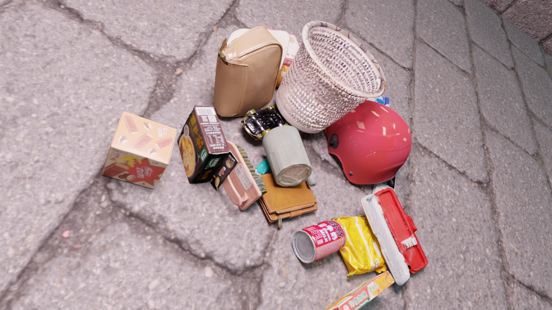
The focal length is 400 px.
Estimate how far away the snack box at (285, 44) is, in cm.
109.1
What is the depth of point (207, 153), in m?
0.72
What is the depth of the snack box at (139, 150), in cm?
68.5
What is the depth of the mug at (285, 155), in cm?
84.1
